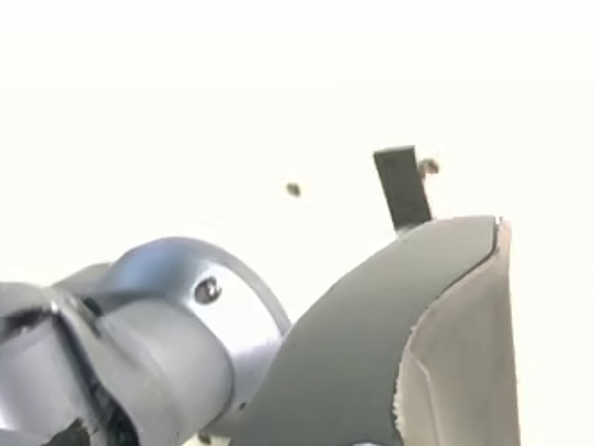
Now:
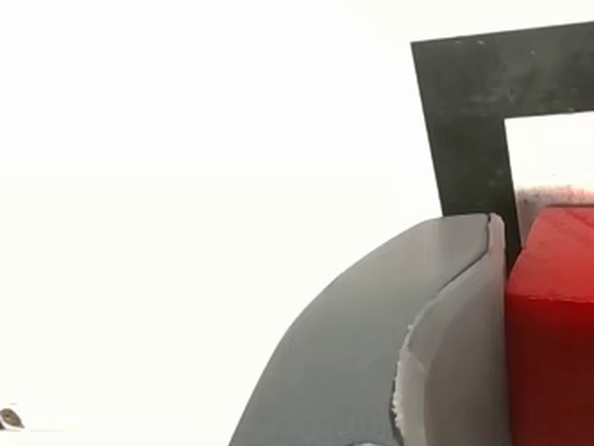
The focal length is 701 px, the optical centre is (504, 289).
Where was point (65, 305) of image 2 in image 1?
[589, 382]
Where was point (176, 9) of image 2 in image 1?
out of view
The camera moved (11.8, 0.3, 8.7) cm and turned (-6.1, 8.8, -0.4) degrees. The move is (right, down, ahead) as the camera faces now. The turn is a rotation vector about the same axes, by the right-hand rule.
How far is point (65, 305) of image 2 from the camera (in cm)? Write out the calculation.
Same point in image 1: (589, 382)
Lens distortion: small
With the camera's turn undone = (589, 382) rotated by (6.1, -8.8, 0.4) degrees = (480, 307)
Disparity in x = 480 - 65 = 415 px
Pixels from centre = 480 - 504 = -24 px
Depth = (focal length · move right - pixels from centre · move ahead) / disparity = (701 · 11.8 - (-24) · 8.7) / 415 = (8271.8 - (-208.8)) / 415 = 8480.6 / 415 = 20.4 cm
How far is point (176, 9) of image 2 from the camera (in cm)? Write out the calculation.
Same point in image 1: out of view, so can't triangulate
Estimated depth ≈ 15.2 cm
